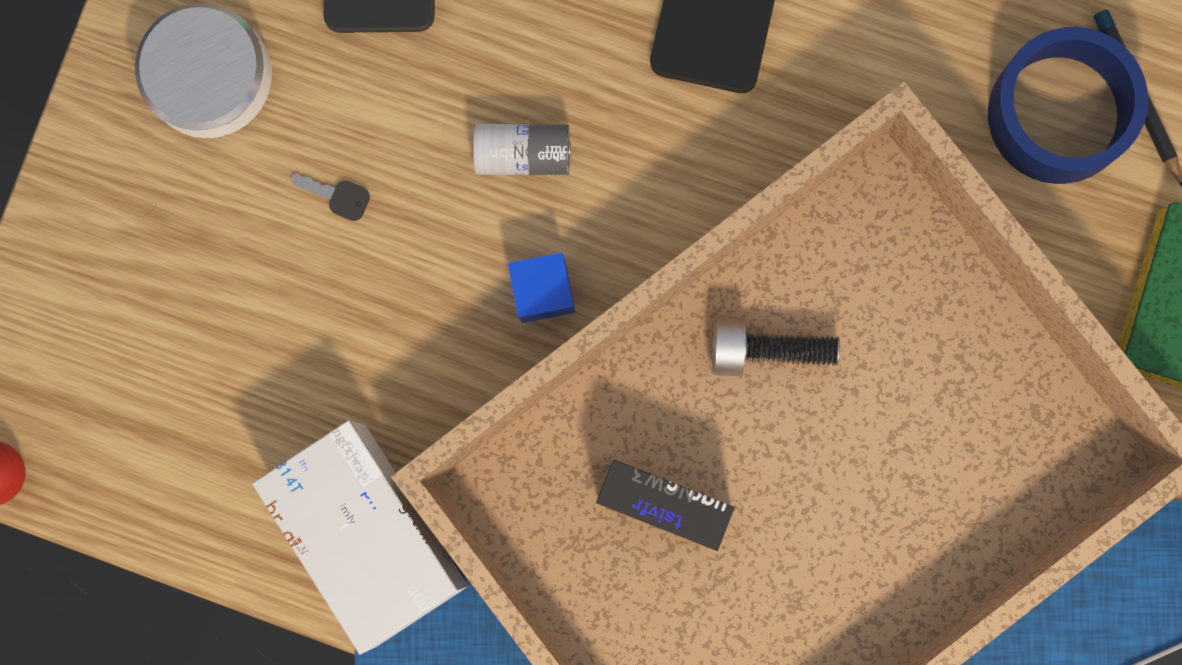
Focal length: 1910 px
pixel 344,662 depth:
1.9 metres
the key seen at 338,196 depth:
1.3 metres
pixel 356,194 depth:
1.3 metres
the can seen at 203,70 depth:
1.2 metres
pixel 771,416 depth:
1.2 metres
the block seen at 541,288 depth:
1.2 metres
